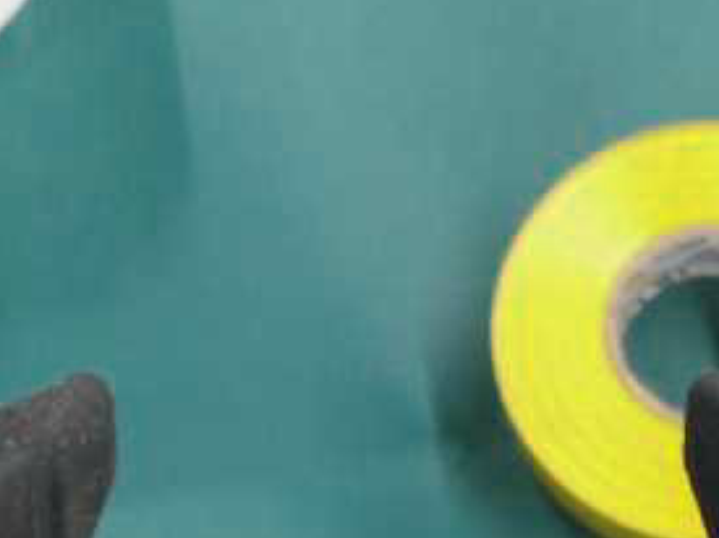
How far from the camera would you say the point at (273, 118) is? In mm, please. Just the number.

323

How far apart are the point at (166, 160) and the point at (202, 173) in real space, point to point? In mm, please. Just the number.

8

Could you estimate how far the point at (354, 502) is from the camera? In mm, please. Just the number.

292

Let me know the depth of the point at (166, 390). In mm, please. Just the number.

305

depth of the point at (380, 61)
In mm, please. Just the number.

325

